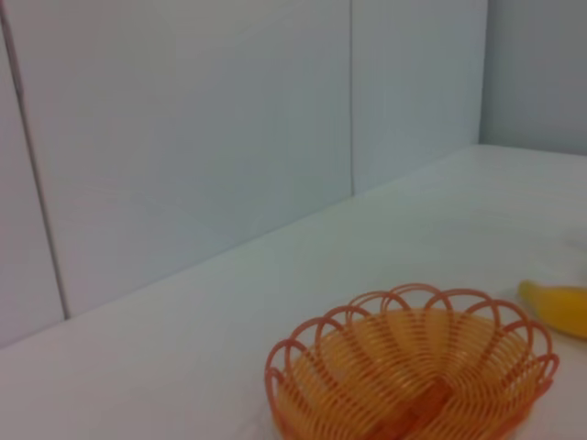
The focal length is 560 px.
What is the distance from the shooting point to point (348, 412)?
312 mm

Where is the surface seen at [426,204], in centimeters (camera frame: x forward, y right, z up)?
(65.9, 16.3, 2.1)

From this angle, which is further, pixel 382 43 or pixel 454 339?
pixel 382 43

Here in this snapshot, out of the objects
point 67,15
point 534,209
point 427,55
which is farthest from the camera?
point 427,55

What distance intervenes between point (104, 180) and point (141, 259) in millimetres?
81

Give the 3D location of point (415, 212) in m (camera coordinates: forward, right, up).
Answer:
(0.638, 0.146, 0.012)

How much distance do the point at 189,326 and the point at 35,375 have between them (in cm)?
10.9

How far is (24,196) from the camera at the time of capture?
391 mm

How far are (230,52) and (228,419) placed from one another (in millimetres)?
313

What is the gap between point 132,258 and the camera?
18.55 inches

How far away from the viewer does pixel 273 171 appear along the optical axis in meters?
0.574

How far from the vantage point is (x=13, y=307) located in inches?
16.01

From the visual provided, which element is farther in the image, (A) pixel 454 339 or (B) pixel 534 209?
(B) pixel 534 209

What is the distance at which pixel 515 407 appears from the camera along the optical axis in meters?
0.293

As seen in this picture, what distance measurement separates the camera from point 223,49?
488 millimetres

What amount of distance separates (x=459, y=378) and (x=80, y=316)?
0.956 ft

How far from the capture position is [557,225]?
1.910 feet

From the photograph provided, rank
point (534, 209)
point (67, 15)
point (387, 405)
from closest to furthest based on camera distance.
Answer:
1. point (387, 405)
2. point (67, 15)
3. point (534, 209)

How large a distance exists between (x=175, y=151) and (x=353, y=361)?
0.788ft

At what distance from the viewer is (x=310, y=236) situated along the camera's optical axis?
0.584m

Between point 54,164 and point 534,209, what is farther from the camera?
point 534,209

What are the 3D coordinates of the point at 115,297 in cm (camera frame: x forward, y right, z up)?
(46.9, -14.4, -6.3)

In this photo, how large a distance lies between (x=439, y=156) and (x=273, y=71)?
0.387 m
